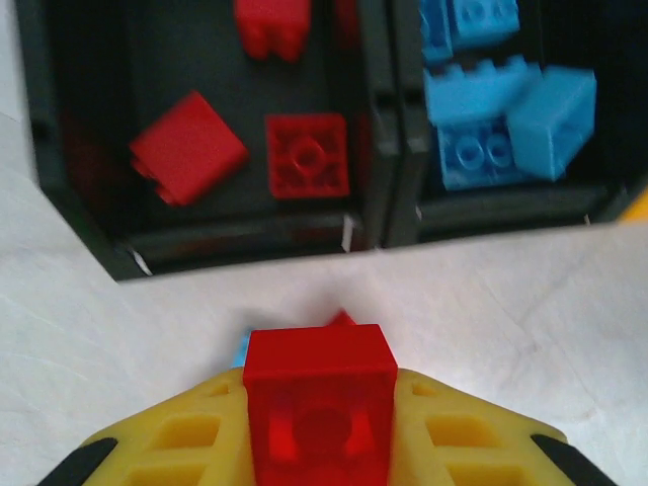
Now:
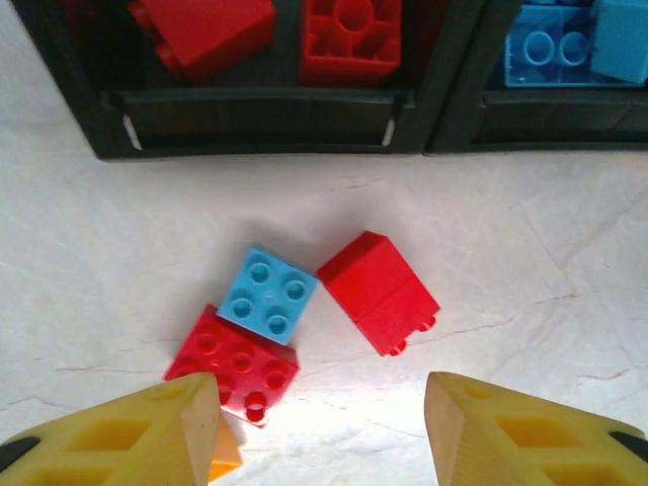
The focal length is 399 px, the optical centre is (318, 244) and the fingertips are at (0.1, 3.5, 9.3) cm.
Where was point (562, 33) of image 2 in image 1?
[488, 135]
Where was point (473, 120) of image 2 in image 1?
[413, 225]
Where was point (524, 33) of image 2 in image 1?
[455, 139]
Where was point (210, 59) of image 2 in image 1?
[199, 191]
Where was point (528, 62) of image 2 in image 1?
[461, 165]
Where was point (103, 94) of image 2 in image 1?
[116, 242]
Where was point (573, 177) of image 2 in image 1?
[522, 247]
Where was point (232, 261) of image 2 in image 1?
[232, 343]
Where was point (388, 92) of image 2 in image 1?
[339, 214]
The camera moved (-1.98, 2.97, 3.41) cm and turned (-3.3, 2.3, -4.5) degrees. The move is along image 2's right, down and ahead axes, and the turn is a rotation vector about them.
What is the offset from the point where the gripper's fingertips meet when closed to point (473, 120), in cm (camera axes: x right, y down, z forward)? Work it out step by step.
Same point in image 1: (413, 225)
Lens distortion: small
Without the rotation = (413, 225) rotated by (3.3, -2.3, 4.5) degrees = (399, 209)
Shift in y = 209 - 120 = 89 px
Pixels from centre = 209 - 244 = -35 px
Depth = (focal length * move down - pixels from centre * move ahead) / shift = (399 * 2.97 - (-35) * 3.41) / 89 = (1185.03 - (-119.35)) / 89 = 1304.38 / 89 = 14.7 cm
Right of the camera = (x - centre x) * depth / focal length = (473 - 318) * 14.7 / 399 = 5.7 cm
Down from the camera = (y - centre y) * depth / focal length = (120 - 244) * 14.7 / 399 = -4.6 cm
Offset = (right, down, depth) - fingertips = (5.7, -4.6, 14.7) - (0.1, 3.5, 9.3) = (5.6, -8.1, 5.4) cm
Between the fingers? no
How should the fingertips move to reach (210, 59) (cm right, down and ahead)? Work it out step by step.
Same point in image 1: (199, 191)
Lens distortion: small
Without the rotation = (199, 191) rotated by (3.3, -2.3, 4.5) degrees = (186, 157)
Shift in y = 157 - 59 = 98 px
Pixels from centre = 157 - 244 = -87 px
Depth = (focal length * move down - pixels from centre * move ahead) / shift = (399 * 2.97 - (-87) * 3.41) / 98 = (1185.03 - (-296.67)) / 98 = 1481.7 / 98 = 15.1 cm
Right of the camera = (x - centre x) * depth / focal length = (210 - 318) * 15.1 / 399 = -4.1 cm
Down from the camera = (y - centre y) * depth / focal length = (59 - 244) * 15.1 / 399 = -7.0 cm
Offset = (right, down, depth) - fingertips = (-4.1, -7.0, 15.1) - (0.1, 3.5, 9.3) = (-4.2, -10.5, 5.8) cm
Between the fingers? no
